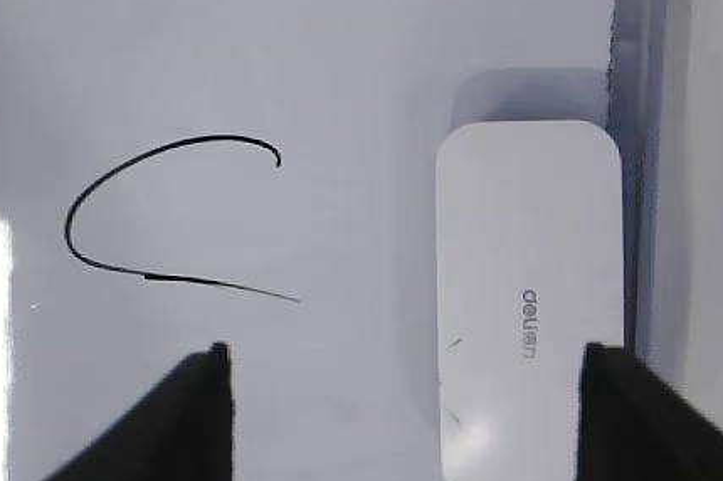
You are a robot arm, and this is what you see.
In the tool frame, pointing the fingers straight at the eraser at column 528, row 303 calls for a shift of 4 centimeters right and 6 centimeters down.
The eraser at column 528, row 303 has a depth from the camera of 27 centimeters.
